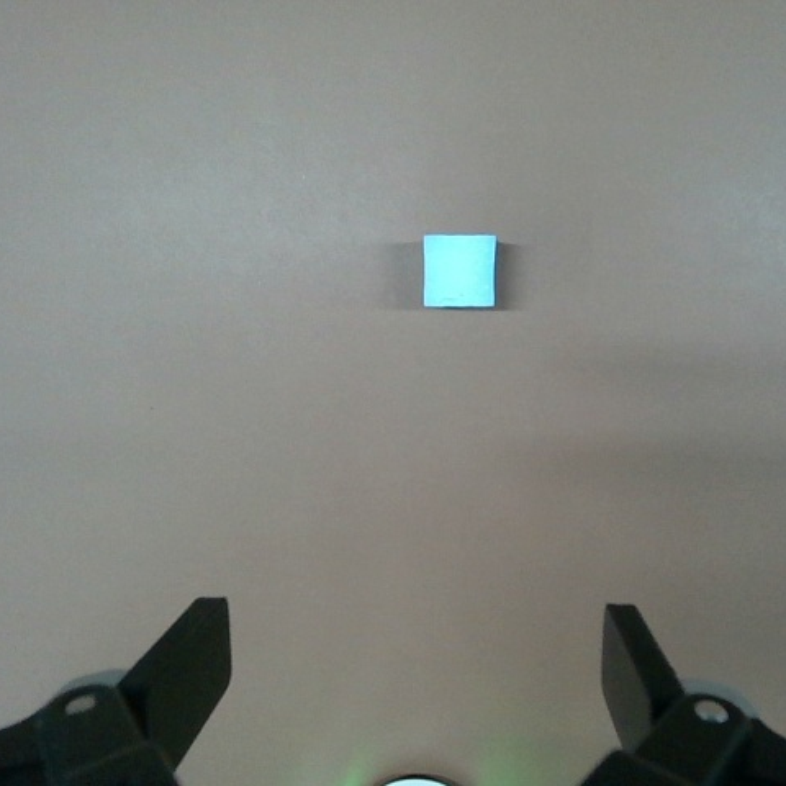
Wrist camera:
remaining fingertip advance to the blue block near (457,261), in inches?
About 15.0 in
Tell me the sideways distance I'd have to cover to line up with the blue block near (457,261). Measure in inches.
0.4 in to the right
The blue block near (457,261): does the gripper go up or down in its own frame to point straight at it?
Up
